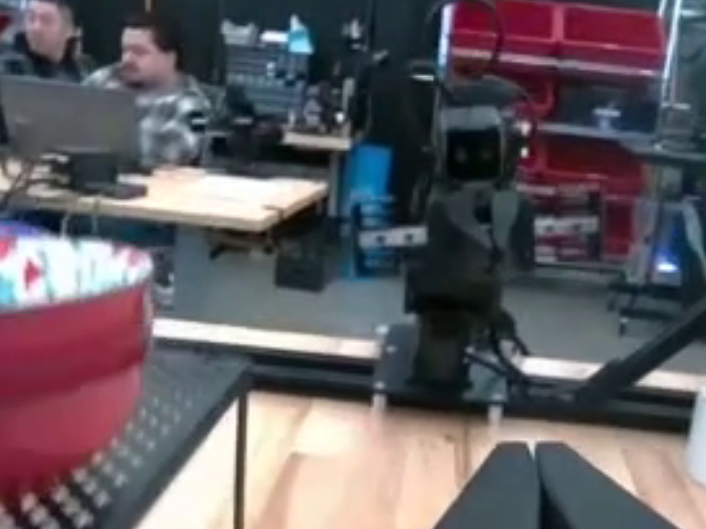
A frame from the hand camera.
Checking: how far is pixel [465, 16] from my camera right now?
About 4078 mm.
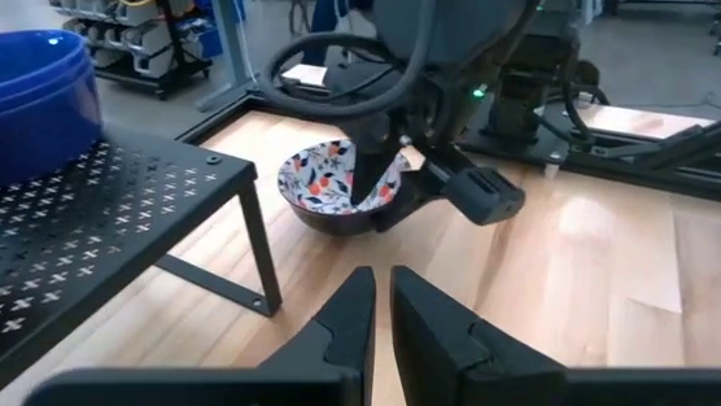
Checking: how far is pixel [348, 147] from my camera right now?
About 433 mm.
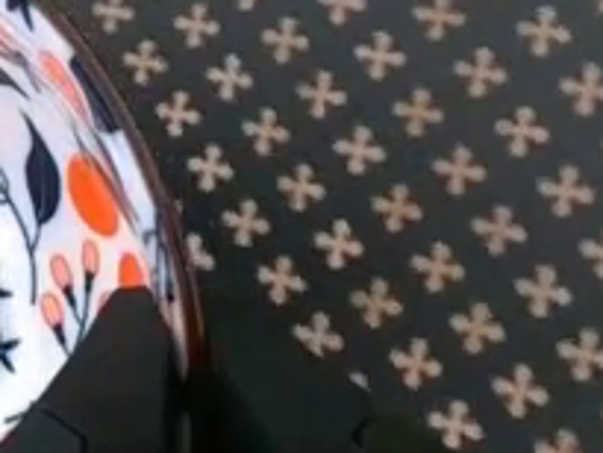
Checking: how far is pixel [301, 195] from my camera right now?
About 167 mm.
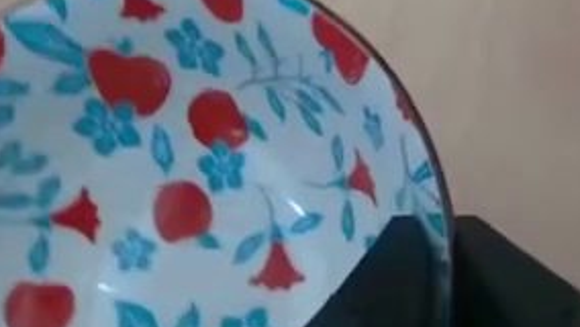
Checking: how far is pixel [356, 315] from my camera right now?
About 71 mm.
